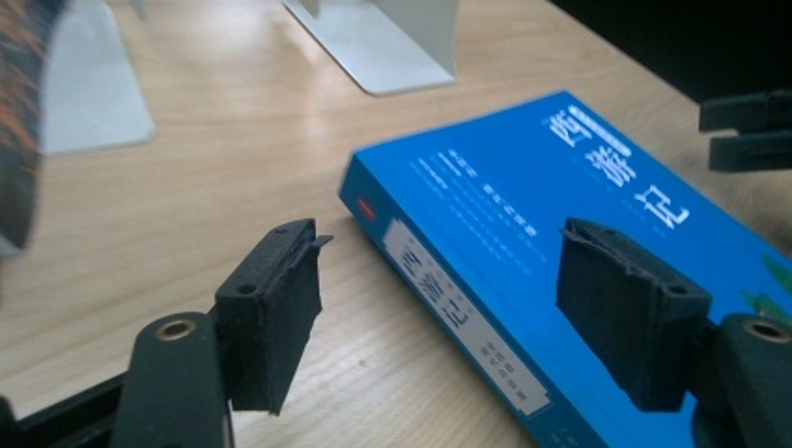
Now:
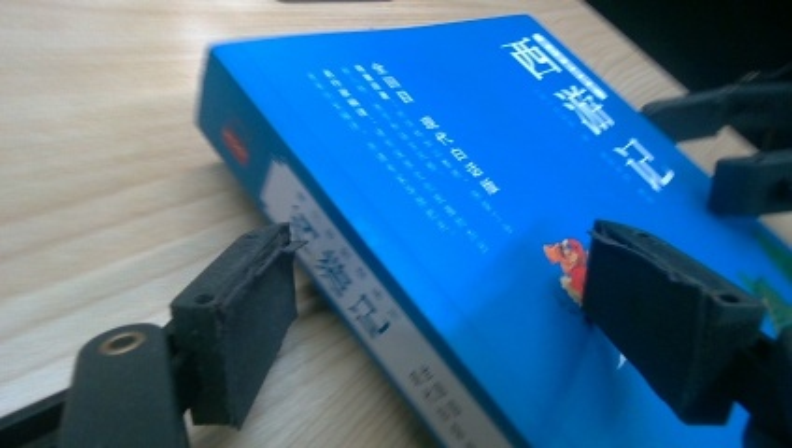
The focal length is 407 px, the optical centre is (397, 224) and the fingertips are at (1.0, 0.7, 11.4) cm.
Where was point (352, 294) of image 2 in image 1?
[443, 299]
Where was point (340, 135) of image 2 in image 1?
[433, 201]
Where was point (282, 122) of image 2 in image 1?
[398, 195]
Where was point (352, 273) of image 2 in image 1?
[443, 286]
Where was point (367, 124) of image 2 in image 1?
[448, 194]
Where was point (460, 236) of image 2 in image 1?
[510, 263]
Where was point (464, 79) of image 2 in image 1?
[513, 153]
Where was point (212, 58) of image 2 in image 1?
[354, 159]
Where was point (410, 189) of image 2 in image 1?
[477, 234]
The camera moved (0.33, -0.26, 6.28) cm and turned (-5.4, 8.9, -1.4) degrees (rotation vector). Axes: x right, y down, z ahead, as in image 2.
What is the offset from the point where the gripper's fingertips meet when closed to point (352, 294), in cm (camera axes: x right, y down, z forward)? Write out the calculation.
Same point in image 1: (443, 299)
Lens distortion: small
Without the rotation = (443, 299) rotated by (5.4, -8.9, 1.4) degrees = (378, 260)
Disparity in y = 260 - 294 = -34 px
Pixels from centre = 260 - 224 = 36 px
Depth = (focal length * move down - pixels from centre * move ahead) / disparity = (407 * (-0.26) - 36 * 6.28) / (-34) = (-105.82 - 226.08) / (-34) = -331.9 / (-34) = 9.8 cm
Right of the camera = (x - centre x) * depth / focal length = (352 - 397) * 9.8 / 407 = -1.1 cm
Down from the camera = (y - centre y) * depth / focal length = (294 - 224) * 9.8 / 407 = 1.7 cm
From the fingertips = (right, down, depth) - fingertips = (-1.1, 1.7, 9.8) - (1.0, 0.7, 11.4) = (-2.1, 1.0, -1.6) cm
Between the fingers? maybe
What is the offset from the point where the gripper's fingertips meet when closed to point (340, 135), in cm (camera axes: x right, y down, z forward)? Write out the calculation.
Same point in image 1: (433, 201)
Lens distortion: small
Without the rotation = (433, 201) rotated by (5.4, -8.9, 1.4) degrees = (371, 162)
Disparity in x = 371 - 340 = 31 px
Pixels from centre = 371 - 397 = -26 px
Depth = (focal length * move right - pixels from centre * move ahead) / disparity = (407 * 0.33 - (-26) * 6.28) / 31 = (134.31 - (-163.28)) / 31 = 297.59 / 31 = 9.6 cm
Right of the camera = (x - centre x) * depth / focal length = (340 - 397) * 9.6 / 407 = -1.3 cm
Down from the camera = (y - centre y) * depth / focal length = (135 - 224) * 9.6 / 407 = -2.1 cm
From the fingertips = (right, down, depth) - fingertips = (-1.3, -2.1, 9.6) - (1.0, 0.7, 11.4) = (-2.3, -2.8, -1.8) cm
Between the fingers? no
